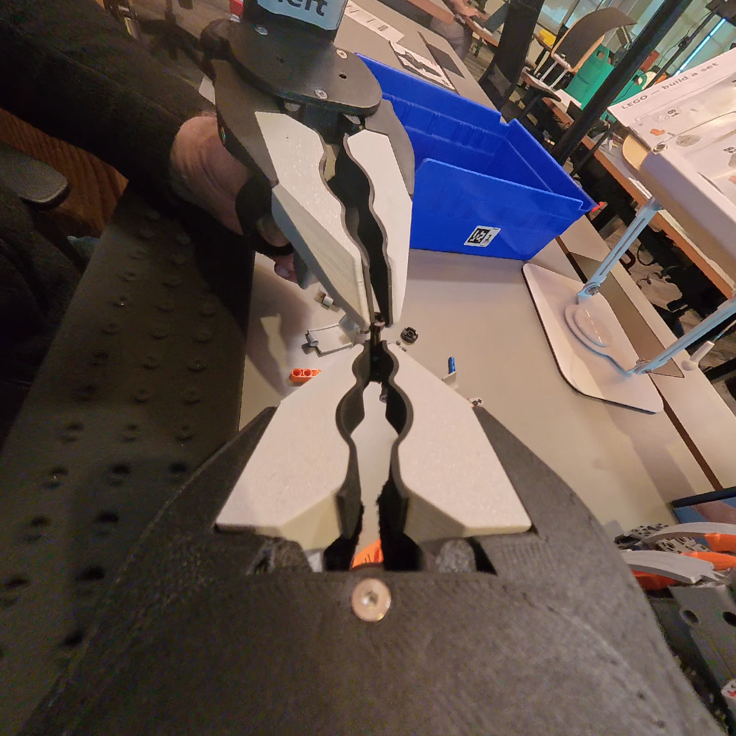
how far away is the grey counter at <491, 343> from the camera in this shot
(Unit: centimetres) 35 centimetres
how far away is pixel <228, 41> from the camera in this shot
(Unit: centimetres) 15 centimetres
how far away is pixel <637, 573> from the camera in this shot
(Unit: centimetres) 18 centimetres
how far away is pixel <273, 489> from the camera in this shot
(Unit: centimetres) 7 centimetres
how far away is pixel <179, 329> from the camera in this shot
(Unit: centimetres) 21 centimetres
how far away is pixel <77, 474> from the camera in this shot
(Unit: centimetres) 15 centimetres
